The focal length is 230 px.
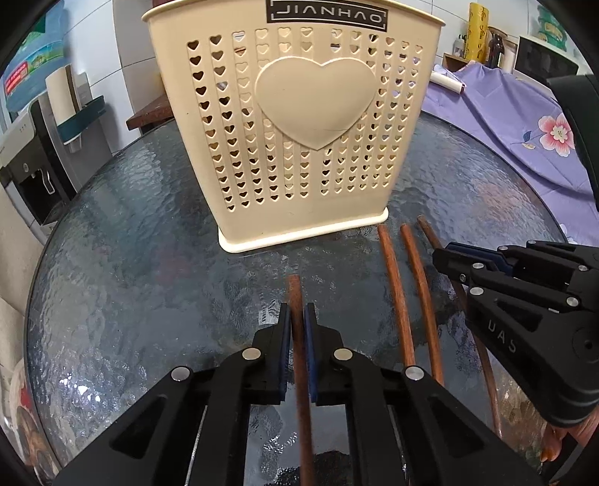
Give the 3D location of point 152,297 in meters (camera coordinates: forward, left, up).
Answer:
(0.137, 0.104, -0.038)

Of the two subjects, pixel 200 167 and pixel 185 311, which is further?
pixel 185 311

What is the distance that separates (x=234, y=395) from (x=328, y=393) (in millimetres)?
29

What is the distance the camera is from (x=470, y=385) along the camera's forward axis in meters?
0.09

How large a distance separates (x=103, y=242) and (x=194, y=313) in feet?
0.48

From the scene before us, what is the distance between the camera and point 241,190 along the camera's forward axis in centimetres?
12.5

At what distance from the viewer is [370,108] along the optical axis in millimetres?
99

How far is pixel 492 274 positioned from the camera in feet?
0.28

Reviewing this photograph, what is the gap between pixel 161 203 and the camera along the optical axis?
0.664 ft

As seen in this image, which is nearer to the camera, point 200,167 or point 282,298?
point 200,167

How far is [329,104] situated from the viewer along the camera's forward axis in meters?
0.09

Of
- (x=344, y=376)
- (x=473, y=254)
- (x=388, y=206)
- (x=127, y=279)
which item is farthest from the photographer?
(x=388, y=206)

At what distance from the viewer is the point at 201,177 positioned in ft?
0.36

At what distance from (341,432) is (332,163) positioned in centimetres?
14.6

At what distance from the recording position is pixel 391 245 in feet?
0.54

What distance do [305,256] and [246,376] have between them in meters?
0.10

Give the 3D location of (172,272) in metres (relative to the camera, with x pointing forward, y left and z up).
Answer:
(0.151, 0.093, -0.021)

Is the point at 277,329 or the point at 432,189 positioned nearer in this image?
the point at 277,329

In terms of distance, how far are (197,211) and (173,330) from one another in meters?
0.11

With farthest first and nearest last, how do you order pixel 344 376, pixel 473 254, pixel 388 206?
pixel 388 206, pixel 473 254, pixel 344 376

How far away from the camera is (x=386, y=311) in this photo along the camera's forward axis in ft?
0.43

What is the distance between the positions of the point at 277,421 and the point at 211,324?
69mm

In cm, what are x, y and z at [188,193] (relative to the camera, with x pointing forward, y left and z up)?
(21.0, 11.1, 5.0)
